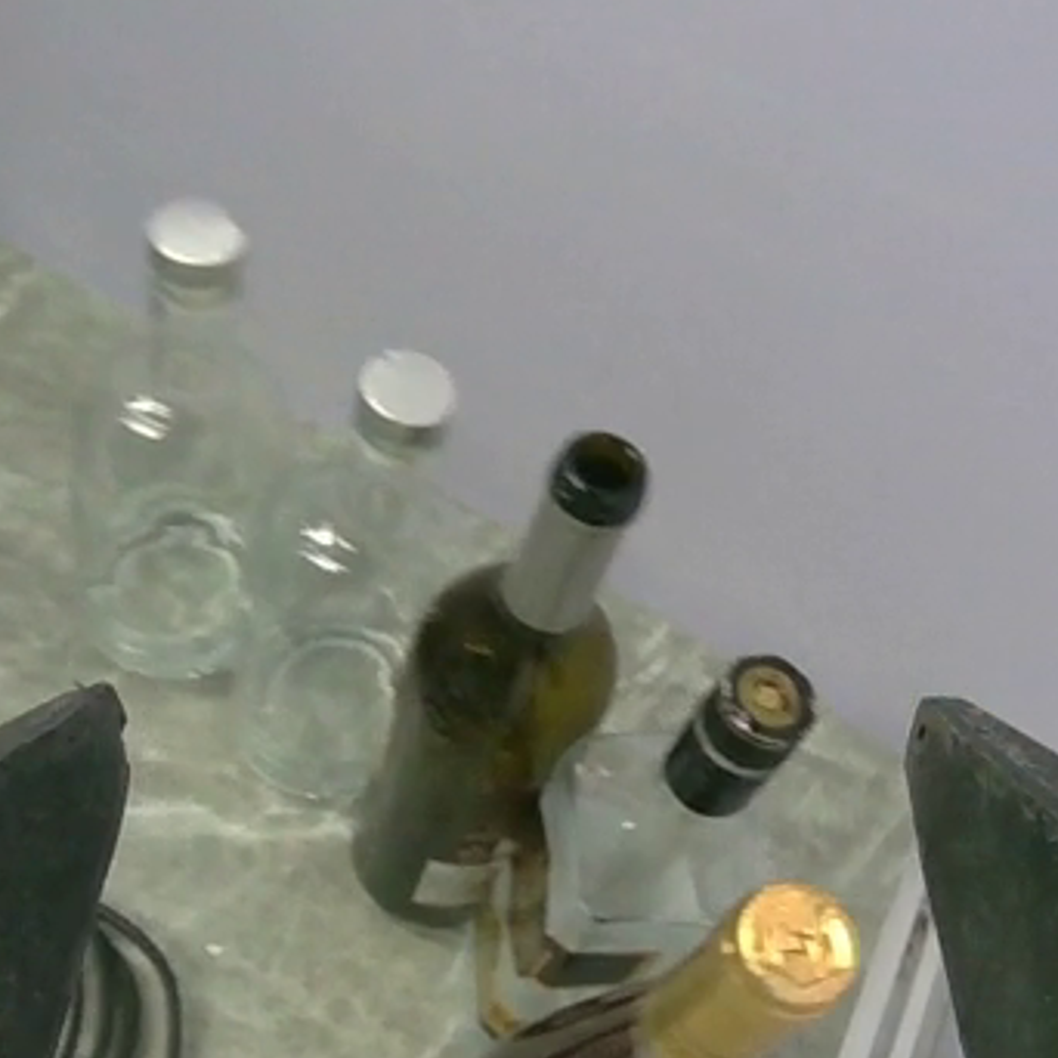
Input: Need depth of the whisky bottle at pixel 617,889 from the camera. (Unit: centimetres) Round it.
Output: Roughly 43 centimetres.
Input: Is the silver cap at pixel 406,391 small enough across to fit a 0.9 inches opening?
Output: No.
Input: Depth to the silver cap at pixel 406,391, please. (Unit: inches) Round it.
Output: Roughly 18 inches.
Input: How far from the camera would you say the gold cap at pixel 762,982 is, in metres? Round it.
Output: Roughly 0.28 metres.
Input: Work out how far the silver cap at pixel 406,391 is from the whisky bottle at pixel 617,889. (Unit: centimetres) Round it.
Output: Roughly 18 centimetres.
